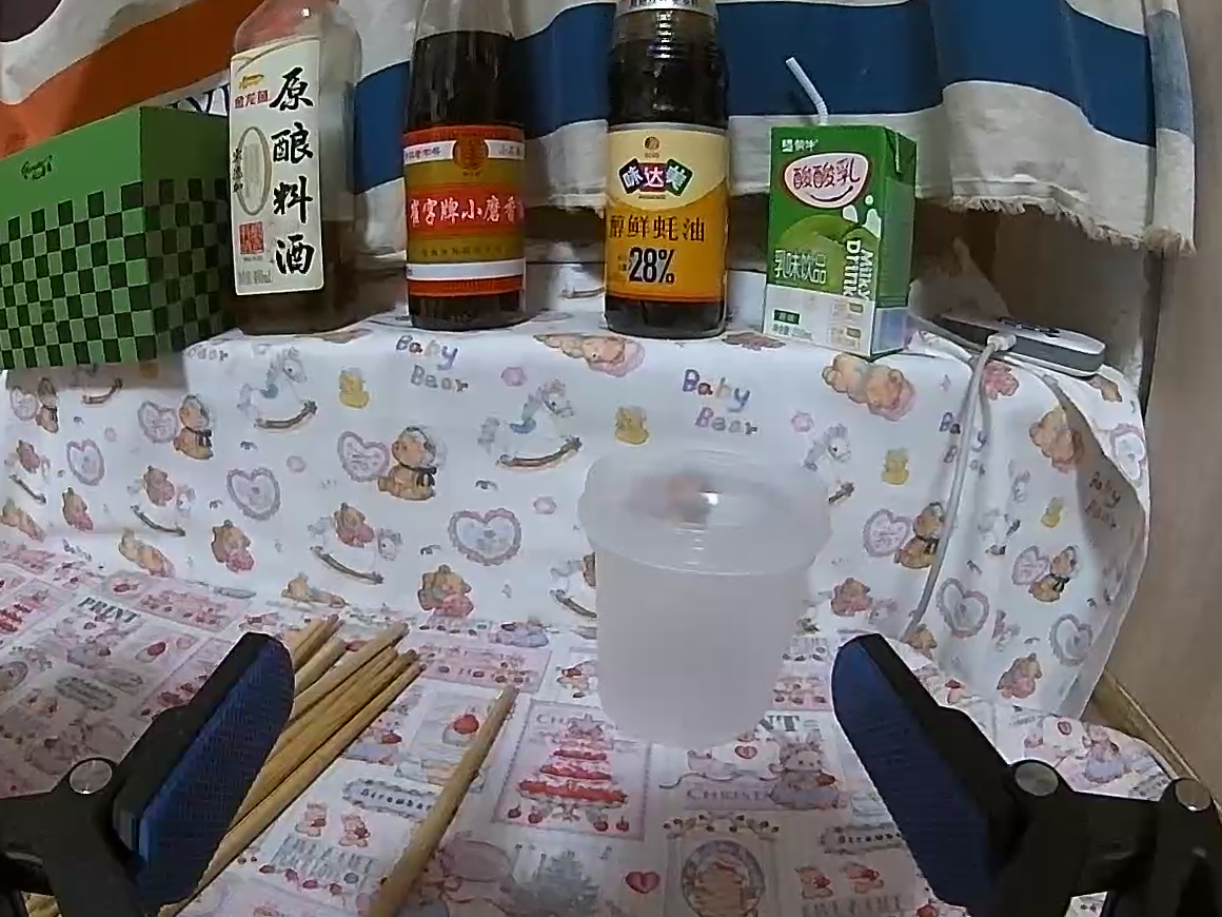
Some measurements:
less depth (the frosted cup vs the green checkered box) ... The frosted cup.
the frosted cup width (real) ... 7.9 cm.
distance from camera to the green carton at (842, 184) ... 26.2 cm.
